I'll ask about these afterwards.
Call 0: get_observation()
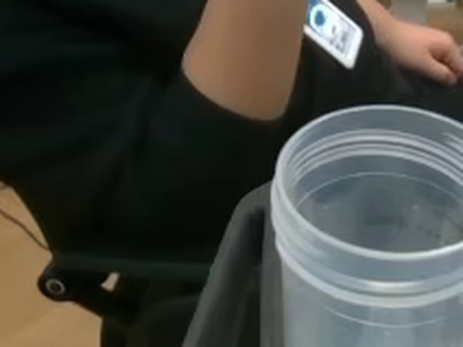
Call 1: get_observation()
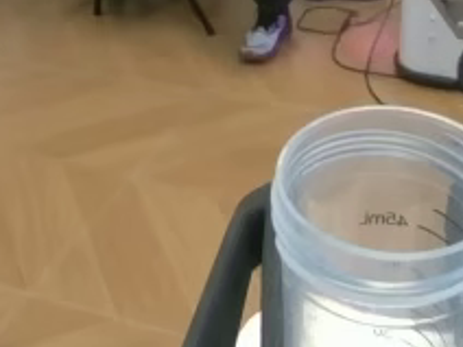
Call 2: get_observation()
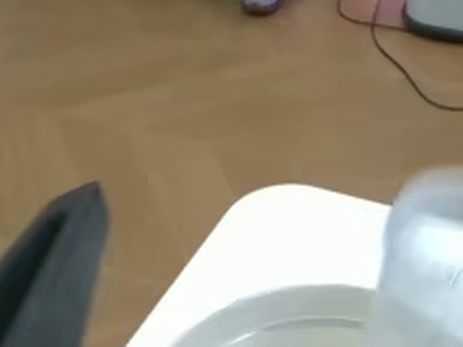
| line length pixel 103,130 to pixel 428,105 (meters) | 0.74 |
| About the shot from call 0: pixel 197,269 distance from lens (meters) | 0.59 |
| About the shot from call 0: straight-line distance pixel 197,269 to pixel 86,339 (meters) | 0.98 |
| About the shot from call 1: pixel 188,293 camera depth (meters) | 1.38 |
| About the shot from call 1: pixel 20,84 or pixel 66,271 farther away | pixel 20,84 |
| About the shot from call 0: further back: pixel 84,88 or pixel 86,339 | pixel 86,339 |
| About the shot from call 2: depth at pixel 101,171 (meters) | 1.52 |
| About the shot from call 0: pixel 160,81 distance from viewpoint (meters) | 0.61 |
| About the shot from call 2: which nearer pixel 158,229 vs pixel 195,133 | pixel 158,229 |
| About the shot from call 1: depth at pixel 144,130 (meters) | 1.86 |
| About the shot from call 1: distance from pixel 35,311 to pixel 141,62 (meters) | 0.95 |
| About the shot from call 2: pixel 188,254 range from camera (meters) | 1.30 |
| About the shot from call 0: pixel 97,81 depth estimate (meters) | 0.58 |
